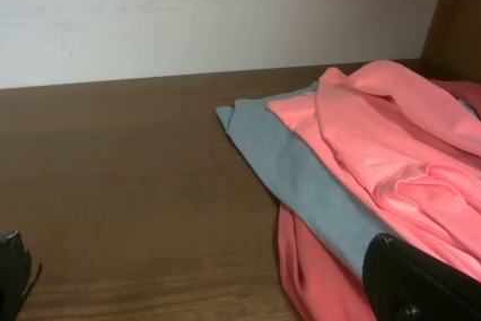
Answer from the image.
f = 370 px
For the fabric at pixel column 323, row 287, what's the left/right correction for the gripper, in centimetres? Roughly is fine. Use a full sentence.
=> The lateral move that lines the hand up with the fabric at pixel column 323, row 287 is 9 cm to the right.
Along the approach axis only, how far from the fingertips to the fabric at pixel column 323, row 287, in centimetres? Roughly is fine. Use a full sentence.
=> The forward offset of the fabric at pixel column 323, row 287 from the gripper's fingertips along the gripper's pointing direction is 11 cm.
